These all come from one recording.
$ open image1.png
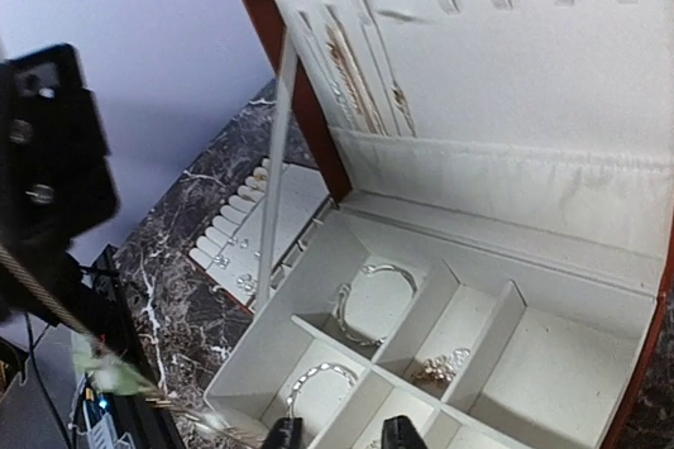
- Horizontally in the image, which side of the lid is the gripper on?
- left
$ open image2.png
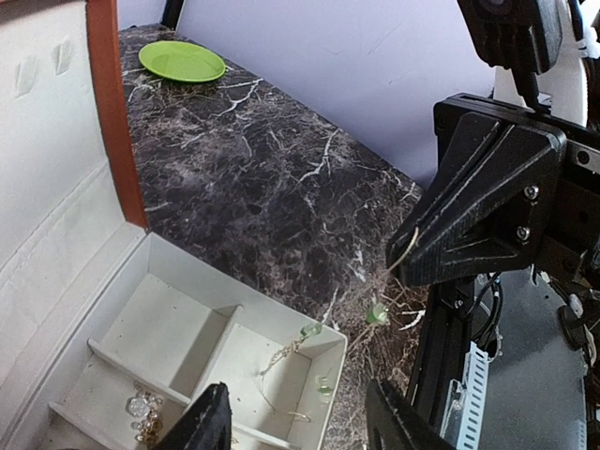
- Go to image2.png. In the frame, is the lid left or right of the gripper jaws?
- left
